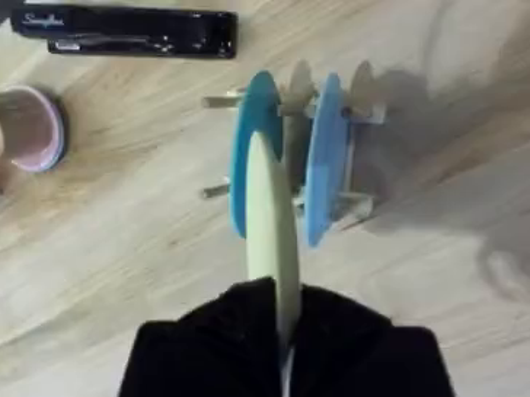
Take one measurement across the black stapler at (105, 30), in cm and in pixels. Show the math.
Actual span ≈ 18.1 cm
Endpoints: (11, 27), (237, 35)
Span in the image = sqrt((237 - 11)^2 + (35 - 27)^2) = 226 px
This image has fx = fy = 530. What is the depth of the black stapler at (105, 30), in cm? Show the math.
Distance = focal length * actual span / span in the image = 530 * 18.1 / 226 = 42.4 cm
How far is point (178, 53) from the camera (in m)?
0.426
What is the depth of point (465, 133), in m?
0.376
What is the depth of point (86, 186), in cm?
51.4
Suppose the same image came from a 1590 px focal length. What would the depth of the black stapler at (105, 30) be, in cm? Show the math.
Distance = focal length * actual span / span in the image = 1590 * 18.1 / 226 = 127.3 cm
